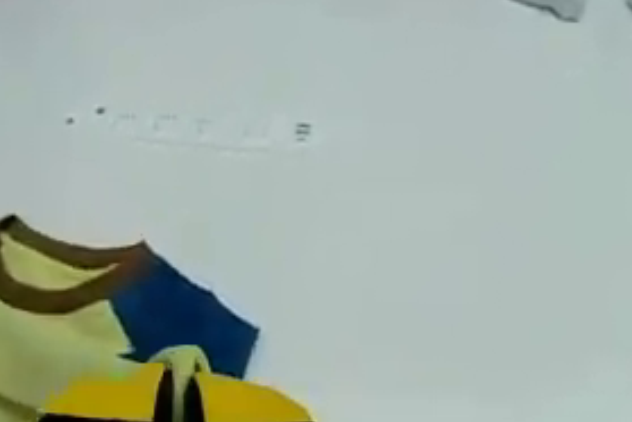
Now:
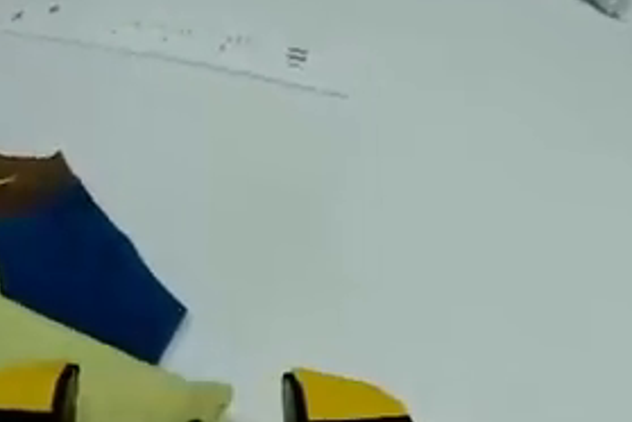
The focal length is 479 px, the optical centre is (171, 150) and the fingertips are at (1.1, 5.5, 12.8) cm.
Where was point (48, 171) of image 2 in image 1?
[138, 256]
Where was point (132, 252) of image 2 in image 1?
[217, 303]
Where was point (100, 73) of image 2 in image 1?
[154, 168]
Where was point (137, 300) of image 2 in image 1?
[223, 335]
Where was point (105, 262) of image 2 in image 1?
[198, 314]
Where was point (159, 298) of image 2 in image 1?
[240, 329]
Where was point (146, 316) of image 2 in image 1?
[231, 345]
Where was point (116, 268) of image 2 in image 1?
[207, 317]
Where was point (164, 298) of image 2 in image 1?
[243, 328]
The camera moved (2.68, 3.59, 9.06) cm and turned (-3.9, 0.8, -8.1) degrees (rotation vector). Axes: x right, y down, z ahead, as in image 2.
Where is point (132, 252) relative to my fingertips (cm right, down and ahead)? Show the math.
Same point in image 1: (217, 303)
Lens distortion: small
With the camera's turn undone = (217, 303) rotated by (3.9, -0.8, 8.1) degrees = (190, 272)
Disparity in x = 190 - 132 = 58 px
Pixels from centre = 190 - 171 = 19 px
Depth = (focal length * move right - pixels from centre * move ahead) / disparity = (479 * 2.68 - 19 * 9.06) / 58 = (1283.72 - 172.14) / 58 = 1111.58 / 58 = 19.2 cm
Right of the camera = (x - centre x) * depth / focal length = (132 - 171) * 19.2 / 479 = -1.6 cm
Down from the camera = (y - centre y) * depth / focal length = (252 - 150) * 19.2 / 479 = 4.1 cm
Offset = (right, down, depth) - fingertips = (-1.6, 4.1, 19.2) - (1.1, 5.5, 12.8) = (-2.7, -1.4, 6.4) cm
Between the fingers? no
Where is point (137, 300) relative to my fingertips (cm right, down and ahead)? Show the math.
Same point in image 1: (223, 335)
Lens distortion: too large to triangulate
Depth ≈ 17.4 cm
Right of the camera ≈ -1.3 cm
Down from the camera ≈ 5.7 cm
Offset = (right, down, depth) - fingertips = (-1.3, 5.7, 17.4) - (1.1, 5.5, 12.8) = (-2.4, 0.2, 4.6) cm
Between the fingers? no
